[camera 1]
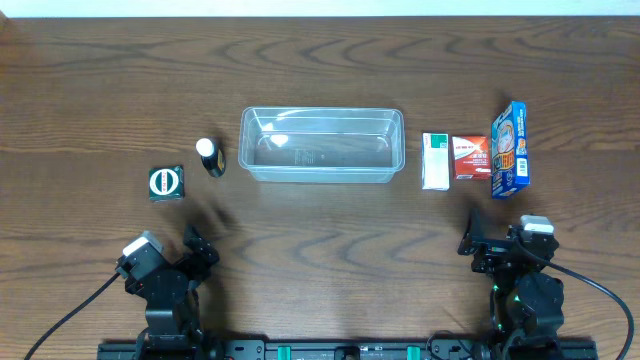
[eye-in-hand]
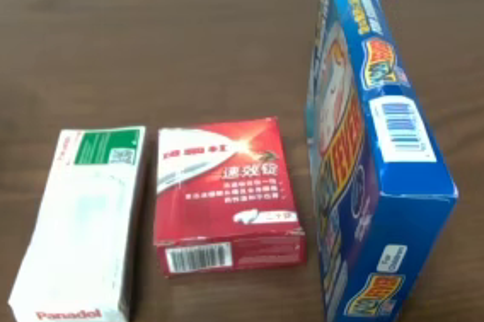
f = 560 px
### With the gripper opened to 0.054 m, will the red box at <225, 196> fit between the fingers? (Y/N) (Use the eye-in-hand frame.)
N

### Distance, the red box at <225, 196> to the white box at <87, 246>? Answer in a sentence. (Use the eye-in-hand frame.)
As the crow flies, the red box at <225, 196> to the white box at <87, 246> is 0.070 m.

